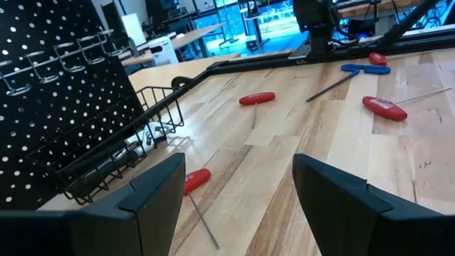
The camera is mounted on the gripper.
Relative to the jaws and in their own frame, the metal shaft at (208,230) is 0.020 m to the left, 0.150 m down and 0.117 m forward.
The lateral move that lines the hand up with the screwdriver at (383,108) is 0.232 m to the right.
The off-center distance of the glossy red handle at (263,97) from the gripper centerline is 0.088 m to the right.
